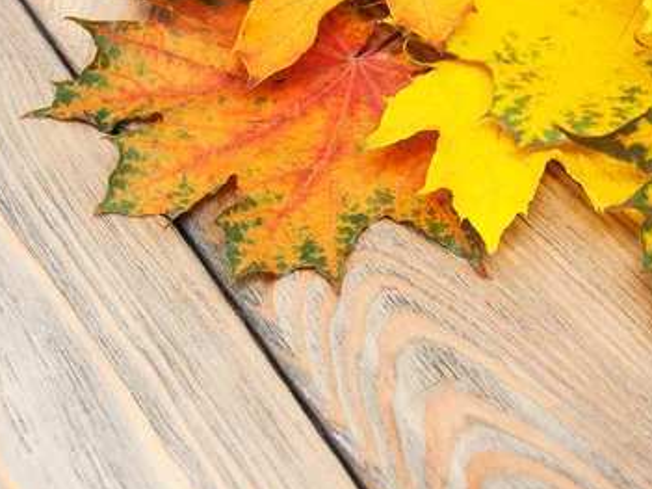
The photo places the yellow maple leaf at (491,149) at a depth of 47.8 cm.
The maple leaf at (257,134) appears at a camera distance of 49.3 cm.
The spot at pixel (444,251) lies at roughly 48.3 cm from the camera.
